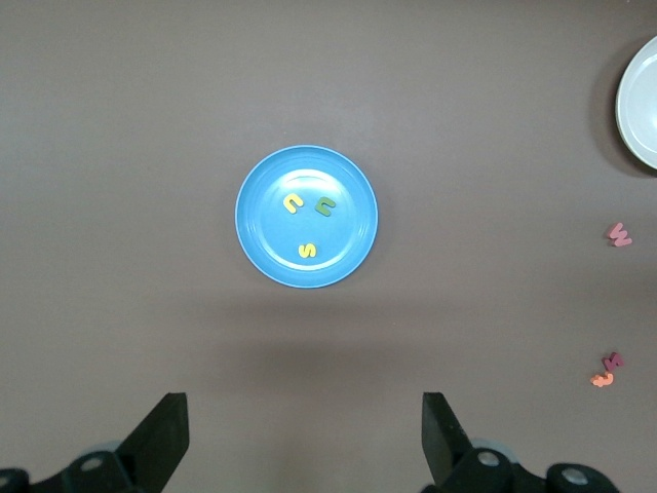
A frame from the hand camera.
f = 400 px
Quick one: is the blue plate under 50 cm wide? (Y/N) Y
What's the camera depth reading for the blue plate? 56.8 cm
